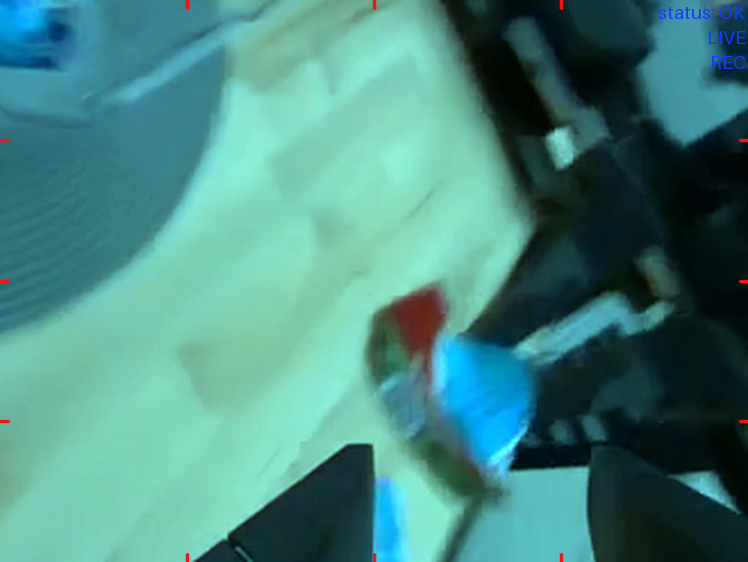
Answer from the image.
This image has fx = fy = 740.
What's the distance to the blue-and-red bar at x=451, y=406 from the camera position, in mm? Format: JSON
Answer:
{"result_mm": 158}
